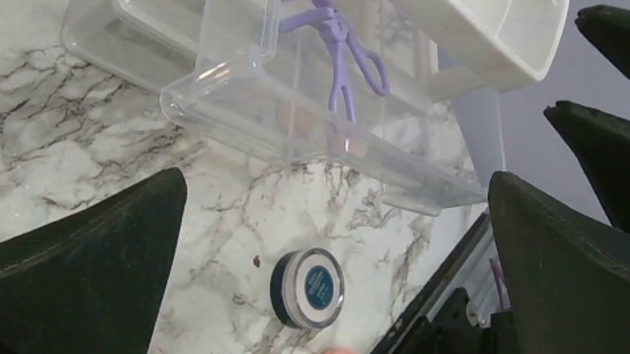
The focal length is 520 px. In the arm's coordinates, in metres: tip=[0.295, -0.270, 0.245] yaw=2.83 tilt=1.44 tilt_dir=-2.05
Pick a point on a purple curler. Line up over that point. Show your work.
Purple curler: pixel (335, 30)
Going straight down, the gripper lands at: (12, 277)
Error right in the picture ≈ 0.072 m
Error up in the picture ≈ 0.128 m
Picture right, in the arm's axes = (cos(yaw), sin(yaw)) = (cos(2.83), sin(2.83)) = (-0.952, 0.307)
Picture up, in the arm's axes = (-sin(yaw), cos(yaw)) = (-0.307, -0.952)
Move = error right × picture right + error up × picture up = 0.072 × (-0.952, 0.307) + 0.128 × (-0.307, -0.952) = (-0.108, -0.100) m
New position = tip + move = (0.295, -0.270) + (-0.108, -0.100) = (0.187, -0.370) m
Length of the move = √((-0.108)² + (-0.100)²) = 0.147 m
Lined up to begin with (within 0.02 m)? 0.147 ≥ 0.02, so no
